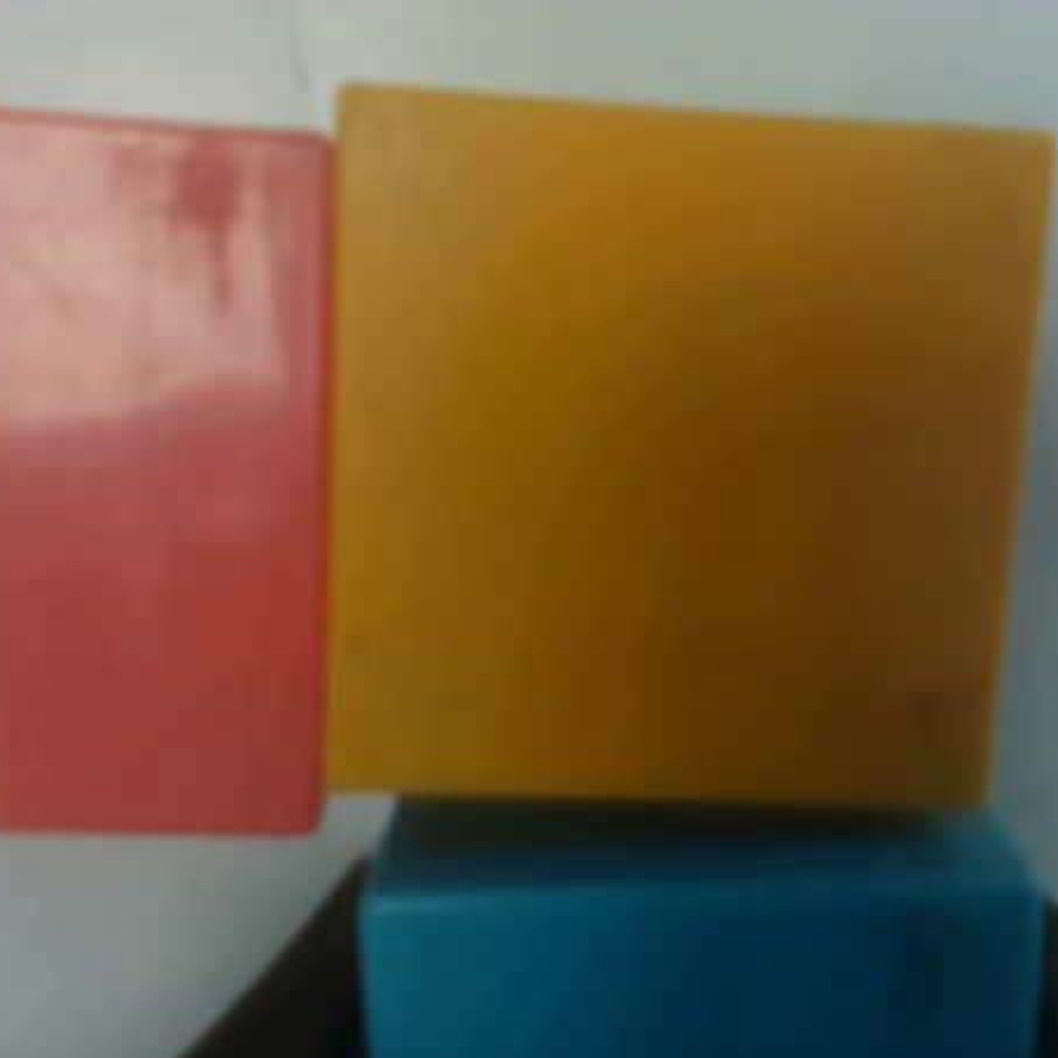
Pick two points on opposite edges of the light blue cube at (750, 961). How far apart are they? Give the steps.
Physical span ≈ 4.4 cm
Edges: (360, 961), (1040, 961)
Span in the image = 1040 - 360 = 680 px
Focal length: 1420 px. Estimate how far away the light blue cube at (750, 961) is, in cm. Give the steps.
Depth = focal length * physical span / span in the image = 1420 * 4.4 / 680 = 9.2 cm
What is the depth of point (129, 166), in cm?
7.5
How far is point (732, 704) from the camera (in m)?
0.084
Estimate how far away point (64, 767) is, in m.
0.082
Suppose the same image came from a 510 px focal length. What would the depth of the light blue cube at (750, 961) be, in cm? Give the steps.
Depth = focal length * physical span / span in the image = 510 * 4.4 / 680 = 3.3 cm
